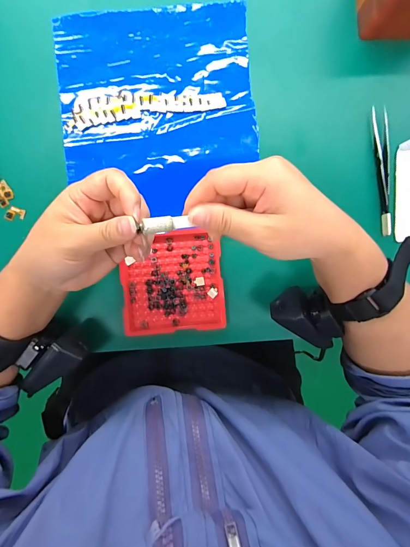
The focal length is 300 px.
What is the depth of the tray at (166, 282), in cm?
30.6
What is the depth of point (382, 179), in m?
0.301
